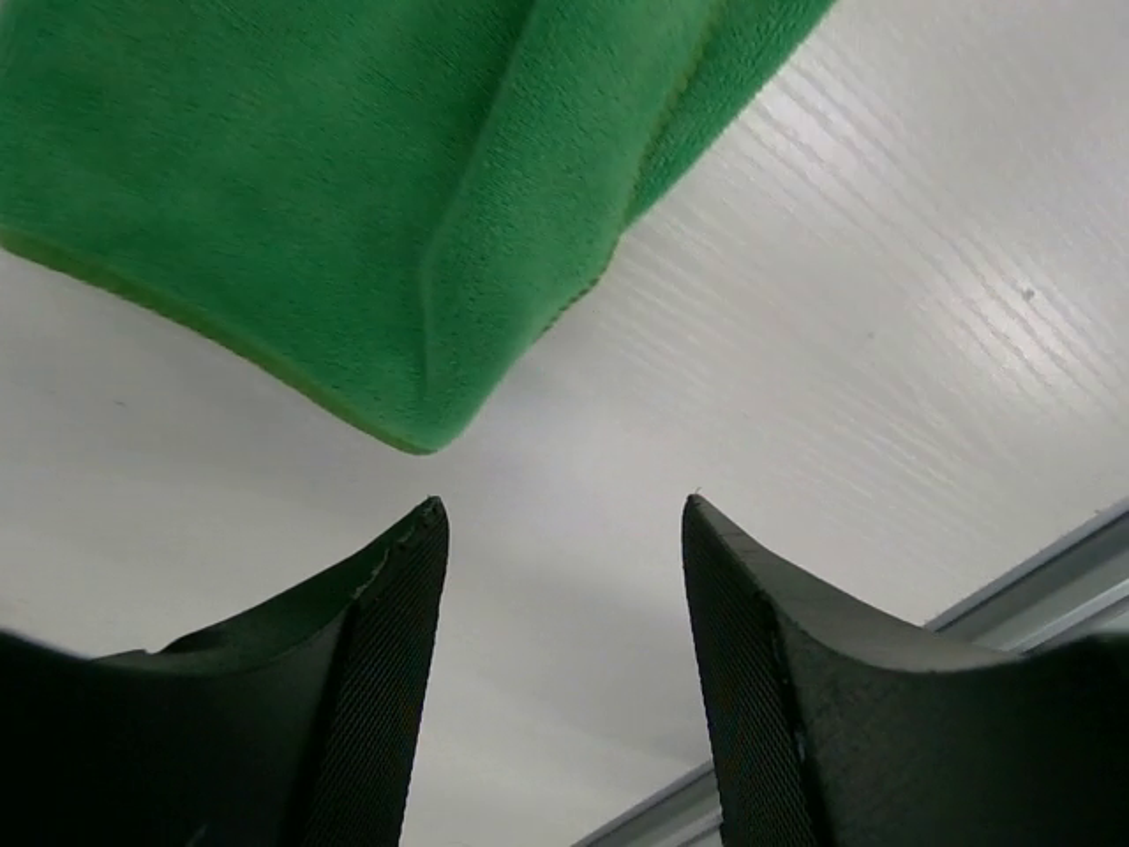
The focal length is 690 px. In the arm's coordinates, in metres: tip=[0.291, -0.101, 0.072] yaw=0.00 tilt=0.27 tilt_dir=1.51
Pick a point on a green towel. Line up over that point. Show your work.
Green towel: at (366, 193)
Spot straight below the gripper: (558, 375)
Gap right in the picture: about -0.043 m
Gap up in the picture: about 0.054 m
Picture right, in the arm's axes = (cos(yaw), sin(yaw)) = (cos(0.00), sin(0.00)) = (1.000, 0.000)
Picture up, in the arm's axes = (-sin(yaw), cos(yaw)) = (0.000, 1.000)
Move = gap right * picture right + gap up * picture up = -0.043 * (1.000, 0.000) + 0.054 * (0.000, 1.000) = (-0.043, 0.054) m
Goal = tip + move = (0.291, -0.101) + (-0.043, 0.054) = (0.248, -0.047) m
Length of the move = sqrt((-0.043)^2 + 0.054^2) = 0.069 m
Lined up already (within 0.02 m)? 0.069 >= 0.02, so no
